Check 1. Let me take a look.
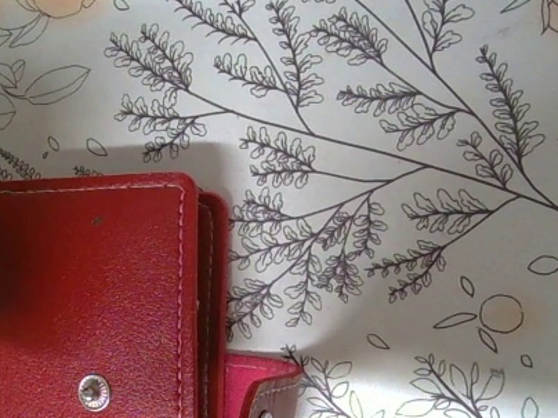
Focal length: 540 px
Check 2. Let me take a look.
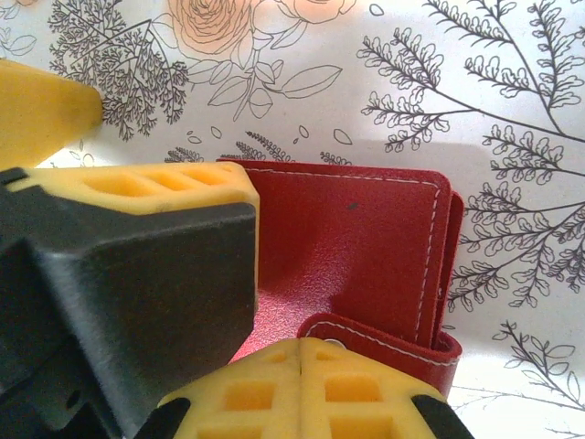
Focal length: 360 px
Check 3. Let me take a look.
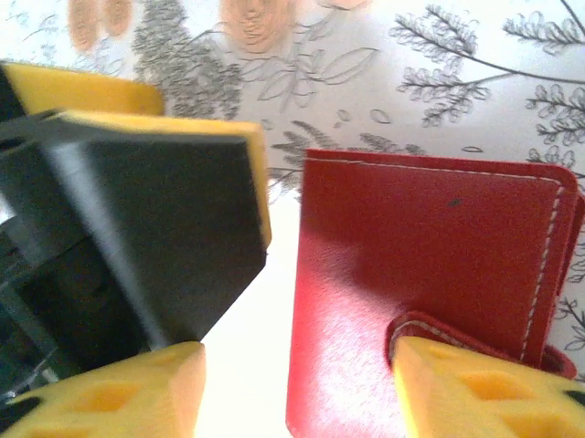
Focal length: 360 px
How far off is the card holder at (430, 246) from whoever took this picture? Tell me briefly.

Roughly 0.087 m.

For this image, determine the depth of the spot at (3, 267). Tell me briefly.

I'd estimate 0.060 m.

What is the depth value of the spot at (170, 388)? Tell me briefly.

The spot at (170, 388) sits about 0.073 m away.

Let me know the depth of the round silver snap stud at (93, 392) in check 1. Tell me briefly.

I'd estimate 0.123 m.

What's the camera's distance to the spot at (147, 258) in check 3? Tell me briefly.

That's 0.073 m.

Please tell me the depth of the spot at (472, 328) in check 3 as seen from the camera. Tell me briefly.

0.084 m.

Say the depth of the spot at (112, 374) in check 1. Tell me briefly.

About 0.122 m.

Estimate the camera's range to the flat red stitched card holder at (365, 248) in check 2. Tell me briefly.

The depth is 0.093 m.

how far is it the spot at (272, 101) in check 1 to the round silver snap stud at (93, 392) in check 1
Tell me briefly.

Around 0.082 m, point to point.

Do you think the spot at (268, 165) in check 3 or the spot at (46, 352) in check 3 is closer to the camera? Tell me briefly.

The spot at (46, 352) in check 3 is the nearer one.

